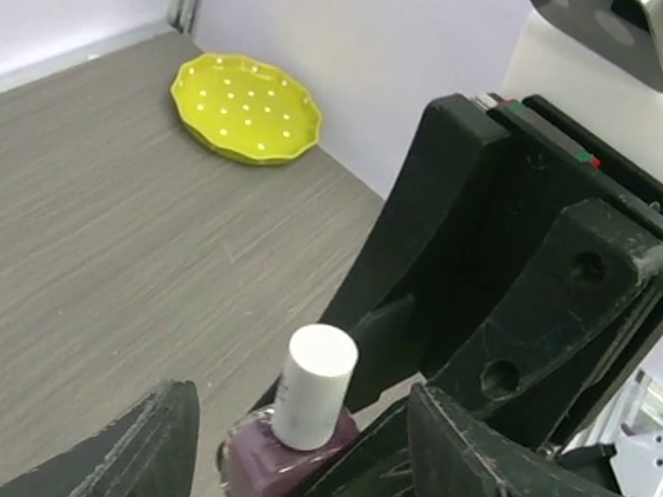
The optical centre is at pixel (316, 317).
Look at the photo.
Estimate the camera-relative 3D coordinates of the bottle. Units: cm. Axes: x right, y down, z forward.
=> -1.1, 3.5, 16.9
